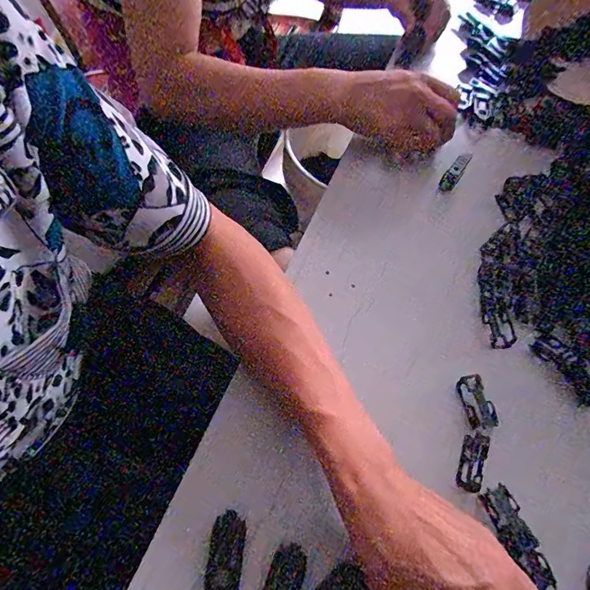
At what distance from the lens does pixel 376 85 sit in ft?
1.34

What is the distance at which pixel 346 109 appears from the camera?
0.44m

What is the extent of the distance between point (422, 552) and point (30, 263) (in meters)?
0.28

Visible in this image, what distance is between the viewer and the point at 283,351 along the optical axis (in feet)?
0.88

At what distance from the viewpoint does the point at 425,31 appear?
549mm

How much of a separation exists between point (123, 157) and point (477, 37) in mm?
568

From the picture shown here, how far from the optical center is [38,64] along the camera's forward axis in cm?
19.6

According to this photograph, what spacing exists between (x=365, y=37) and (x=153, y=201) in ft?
2.44

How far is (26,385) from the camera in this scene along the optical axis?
255 mm

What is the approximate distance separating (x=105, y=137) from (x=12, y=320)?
11.7 cm

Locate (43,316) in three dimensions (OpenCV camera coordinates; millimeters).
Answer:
(-165, 14, 261)

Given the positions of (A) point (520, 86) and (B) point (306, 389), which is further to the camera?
(A) point (520, 86)

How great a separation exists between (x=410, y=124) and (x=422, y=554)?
0.39 meters

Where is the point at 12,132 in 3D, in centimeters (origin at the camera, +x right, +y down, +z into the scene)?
(-13.4, -7.7, 18.8)

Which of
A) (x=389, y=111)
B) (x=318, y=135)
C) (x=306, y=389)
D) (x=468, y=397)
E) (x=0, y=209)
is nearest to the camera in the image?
(x=0, y=209)

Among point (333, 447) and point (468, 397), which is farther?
point (468, 397)

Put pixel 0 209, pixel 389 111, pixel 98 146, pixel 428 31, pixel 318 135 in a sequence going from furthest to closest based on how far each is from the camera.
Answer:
pixel 318 135
pixel 428 31
pixel 389 111
pixel 98 146
pixel 0 209

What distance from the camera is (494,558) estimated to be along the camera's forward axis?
0.21 meters

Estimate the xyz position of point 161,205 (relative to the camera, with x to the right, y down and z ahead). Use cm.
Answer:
(-8.7, -5.8, 25.7)

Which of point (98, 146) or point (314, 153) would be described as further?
point (314, 153)

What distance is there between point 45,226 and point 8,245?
0.02m

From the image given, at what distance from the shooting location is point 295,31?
3.039 feet

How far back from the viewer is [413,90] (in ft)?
1.31
